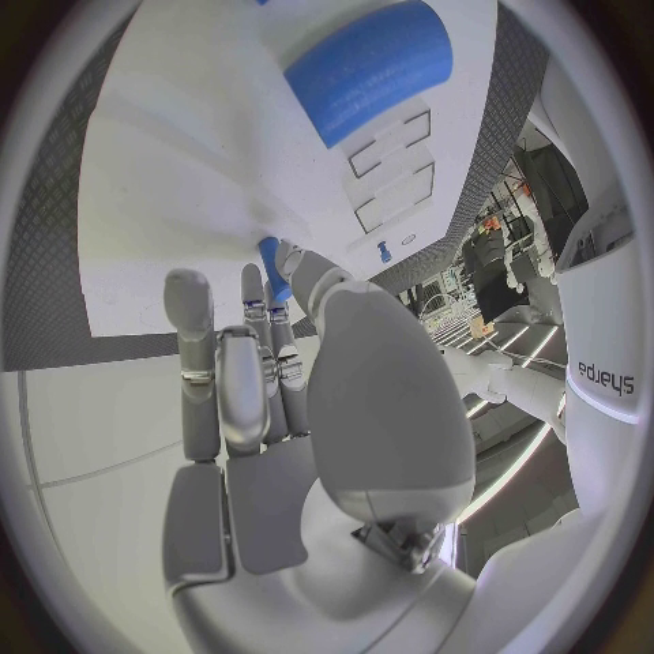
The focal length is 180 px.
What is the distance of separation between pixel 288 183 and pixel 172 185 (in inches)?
2.66

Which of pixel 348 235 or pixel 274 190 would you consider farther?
pixel 348 235

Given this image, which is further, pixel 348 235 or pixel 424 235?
pixel 424 235

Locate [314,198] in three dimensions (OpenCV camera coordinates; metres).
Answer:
(-0.005, -0.074, 0.120)

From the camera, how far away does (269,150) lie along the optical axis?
0.252 feet

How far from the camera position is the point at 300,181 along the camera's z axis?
103mm

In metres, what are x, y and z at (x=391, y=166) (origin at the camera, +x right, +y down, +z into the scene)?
(0.049, -0.088, 0.103)

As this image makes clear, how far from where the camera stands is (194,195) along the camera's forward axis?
77mm

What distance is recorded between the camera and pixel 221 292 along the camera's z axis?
178 mm

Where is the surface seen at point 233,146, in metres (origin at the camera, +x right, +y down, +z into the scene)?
(-0.042, -0.070, 0.067)

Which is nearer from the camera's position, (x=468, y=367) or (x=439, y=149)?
(x=439, y=149)

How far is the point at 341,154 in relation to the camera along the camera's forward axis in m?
0.09

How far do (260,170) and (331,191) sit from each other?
2.11 inches

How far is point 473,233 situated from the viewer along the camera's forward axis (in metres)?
1.23

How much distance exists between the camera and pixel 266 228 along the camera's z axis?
128mm

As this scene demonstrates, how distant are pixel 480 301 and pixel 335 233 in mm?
2592

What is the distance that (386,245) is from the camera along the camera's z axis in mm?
230

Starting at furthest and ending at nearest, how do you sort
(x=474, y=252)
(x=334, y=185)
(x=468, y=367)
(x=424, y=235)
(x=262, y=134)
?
(x=474, y=252)
(x=468, y=367)
(x=424, y=235)
(x=334, y=185)
(x=262, y=134)

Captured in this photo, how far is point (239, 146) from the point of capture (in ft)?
0.22

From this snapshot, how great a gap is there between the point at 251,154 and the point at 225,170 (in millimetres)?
15

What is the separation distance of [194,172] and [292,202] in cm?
6.6

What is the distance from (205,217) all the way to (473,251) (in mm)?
1984

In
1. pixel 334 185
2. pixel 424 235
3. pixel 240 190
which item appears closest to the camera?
pixel 240 190
